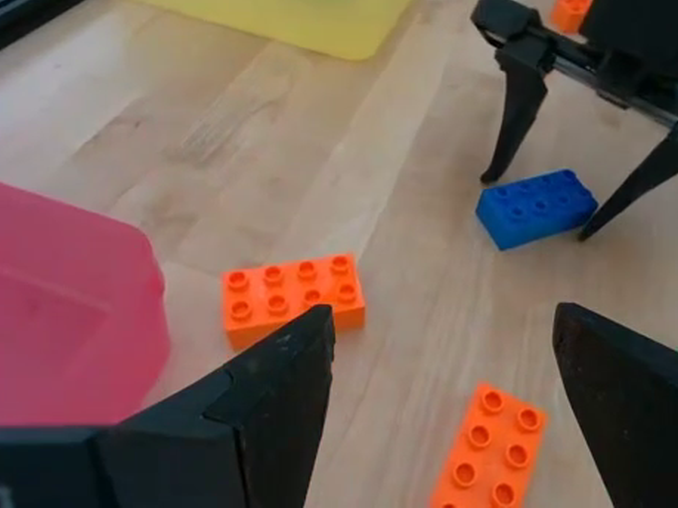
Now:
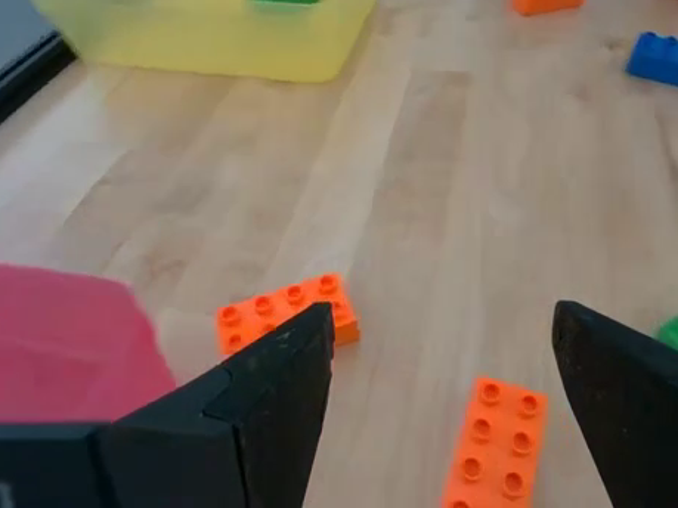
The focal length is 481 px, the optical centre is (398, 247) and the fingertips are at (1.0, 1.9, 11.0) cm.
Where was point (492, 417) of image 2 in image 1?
[491, 426]
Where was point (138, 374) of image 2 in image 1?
[139, 330]
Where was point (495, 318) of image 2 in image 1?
[502, 327]
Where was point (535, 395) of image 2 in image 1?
[535, 410]
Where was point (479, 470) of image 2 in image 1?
[473, 477]
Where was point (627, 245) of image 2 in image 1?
[637, 276]
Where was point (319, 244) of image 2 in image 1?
[335, 223]
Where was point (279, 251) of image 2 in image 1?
[293, 224]
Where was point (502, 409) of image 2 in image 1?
[502, 420]
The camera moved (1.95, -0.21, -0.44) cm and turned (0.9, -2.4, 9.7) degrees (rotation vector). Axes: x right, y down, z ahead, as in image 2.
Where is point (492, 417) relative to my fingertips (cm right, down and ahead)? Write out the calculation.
In image 1: (491, 426)
Lens distortion: small
Corrected for the turn = (491, 426) rotated by (-0.9, 2.4, -9.7) degrees = (543, 416)
Parallax in x = 543 - 492 = 51 px
Pixels from centre = 543 - 398 = 145 px
Depth = (focal length * move right - pixels from centre * move ahead) / parallax = (481 * 1.95 - 145 * (-0.44)) / 51 = (937.95 - (-63.8)) / 51 = 1001.75 / 51 = 19.6 cm
Right of the camera = (x - centre x) * depth / focal length = (492 - 398) * 19.6 / 481 = 3.8 cm
Down from the camera = (y - centre y) * depth / focal length = (417 - 247) * 19.6 / 481 = 6.9 cm
Offset = (right, down, depth) - fingertips = (3.8, 6.9, 19.6) - (1.0, 1.9, 11.0) = (2.8, 5.0, 8.6) cm
Between the fingers? no
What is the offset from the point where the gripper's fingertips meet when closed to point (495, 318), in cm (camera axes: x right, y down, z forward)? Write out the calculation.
In image 1: (502, 327)
Lens distortion: small
Corrected for the turn = (502, 327) rotated by (-0.9, 2.4, -9.7) degrees = (536, 315)
Parallax in x = 536 - 495 = 41 px
Pixels from centre = 536 - 398 = 138 px
Depth = (focal length * move right - pixels from centre * move ahead) / parallax = (481 * 1.95 - 138 * (-0.44)) / 41 = (937.95 - (-60.72)) / 41 = 998.67 / 41 = 24.4 cm
Right of the camera = (x - centre x) * depth / focal length = (495 - 398) * 24.4 / 481 = 4.9 cm
Down from the camera = (y - centre y) * depth / focal length = (318 - 247) * 24.4 / 481 = 3.6 cm
Offset = (right, down, depth) - fingertips = (4.9, 3.6, 24.4) - (1.0, 1.9, 11.0) = (3.9, 1.7, 13.4) cm
Between the fingers? no
